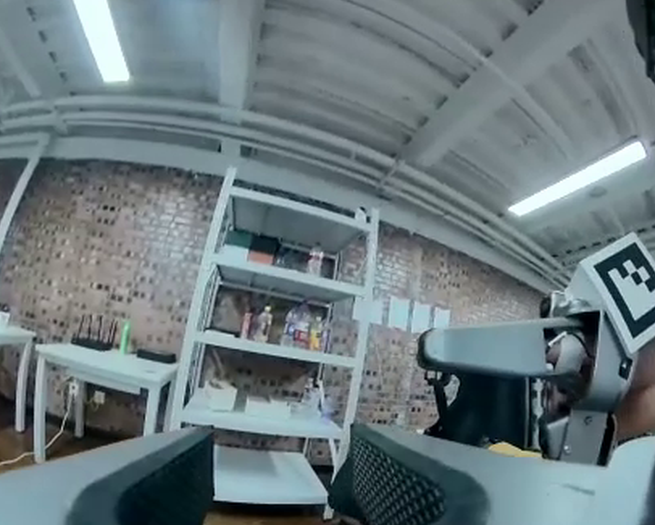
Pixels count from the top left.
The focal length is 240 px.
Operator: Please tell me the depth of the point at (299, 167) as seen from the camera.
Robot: 232.2cm
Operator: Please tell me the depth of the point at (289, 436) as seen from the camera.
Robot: 158.9cm
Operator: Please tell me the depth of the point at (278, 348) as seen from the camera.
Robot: 118.2cm
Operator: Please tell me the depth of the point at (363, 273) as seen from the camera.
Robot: 225.7cm
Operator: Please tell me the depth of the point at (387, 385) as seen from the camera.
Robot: 202.7cm
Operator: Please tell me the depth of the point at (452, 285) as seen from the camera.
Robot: 267.7cm
